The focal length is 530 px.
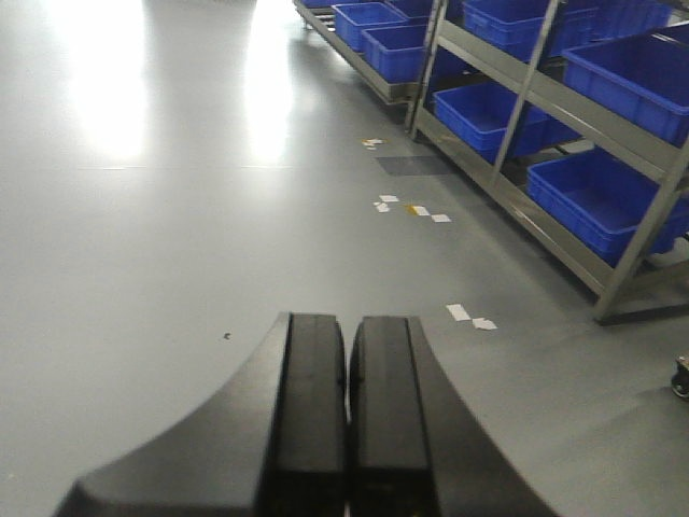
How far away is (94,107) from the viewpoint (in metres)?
2.393

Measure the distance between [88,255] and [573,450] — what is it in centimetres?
140.3

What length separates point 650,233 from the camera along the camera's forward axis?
1.481 m

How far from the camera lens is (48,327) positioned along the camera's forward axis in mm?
1355

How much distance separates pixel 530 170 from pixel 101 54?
7.684 ft

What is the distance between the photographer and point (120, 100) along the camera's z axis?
248.9 centimetres

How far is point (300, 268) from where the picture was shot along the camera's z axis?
1.693 meters

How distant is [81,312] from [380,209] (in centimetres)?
111.4

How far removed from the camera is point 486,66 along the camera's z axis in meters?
2.074

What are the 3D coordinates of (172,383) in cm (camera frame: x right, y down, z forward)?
(-37.9, 35.3, 127.0)

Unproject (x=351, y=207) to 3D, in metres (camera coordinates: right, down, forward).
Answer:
(0.072, -0.107, 2.042)

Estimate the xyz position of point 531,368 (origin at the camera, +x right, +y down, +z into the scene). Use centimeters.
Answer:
(54.6, 36.9, 147.7)

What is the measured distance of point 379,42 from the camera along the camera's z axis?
2.659 meters

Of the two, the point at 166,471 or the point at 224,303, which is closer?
the point at 166,471

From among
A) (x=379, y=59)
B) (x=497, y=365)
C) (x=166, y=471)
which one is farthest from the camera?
(x=379, y=59)

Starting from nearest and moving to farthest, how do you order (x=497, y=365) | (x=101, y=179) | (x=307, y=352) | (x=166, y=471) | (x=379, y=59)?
(x=166, y=471) < (x=307, y=352) < (x=497, y=365) < (x=101, y=179) < (x=379, y=59)

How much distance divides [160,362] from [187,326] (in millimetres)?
132

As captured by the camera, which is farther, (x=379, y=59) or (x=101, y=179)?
(x=379, y=59)

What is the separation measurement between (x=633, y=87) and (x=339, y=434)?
5.410 ft

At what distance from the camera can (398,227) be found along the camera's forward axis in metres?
1.975

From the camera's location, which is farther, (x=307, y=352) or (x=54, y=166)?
(x=54, y=166)

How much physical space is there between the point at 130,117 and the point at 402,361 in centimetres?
250.2

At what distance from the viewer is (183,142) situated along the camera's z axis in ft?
7.397
